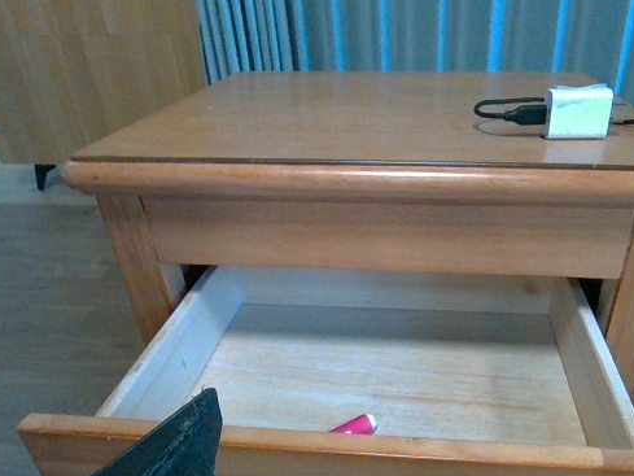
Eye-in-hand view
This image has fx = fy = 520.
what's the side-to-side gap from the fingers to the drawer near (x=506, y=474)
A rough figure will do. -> right: 5 cm
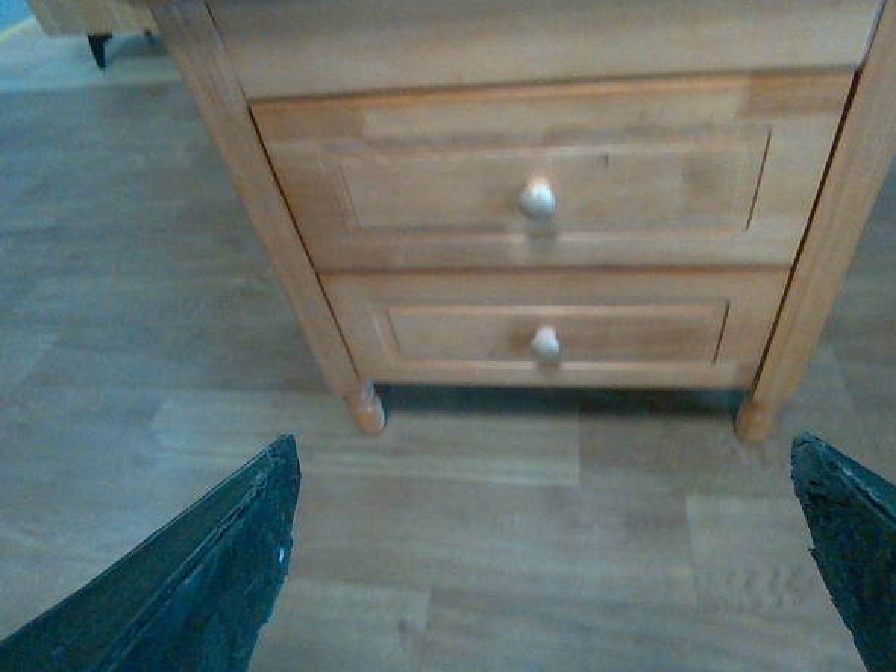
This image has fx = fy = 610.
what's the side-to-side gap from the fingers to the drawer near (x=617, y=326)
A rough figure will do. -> right: 10 cm
